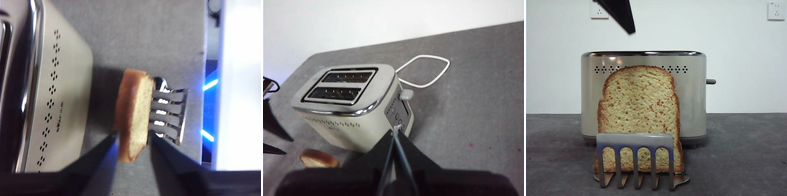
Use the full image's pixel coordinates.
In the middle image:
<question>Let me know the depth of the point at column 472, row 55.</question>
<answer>Approx. 24.3 inches</answer>
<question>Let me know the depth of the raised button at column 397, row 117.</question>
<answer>Approx. 15.6 inches</answer>
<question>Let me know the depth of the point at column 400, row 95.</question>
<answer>Approx. 15.5 inches</answer>
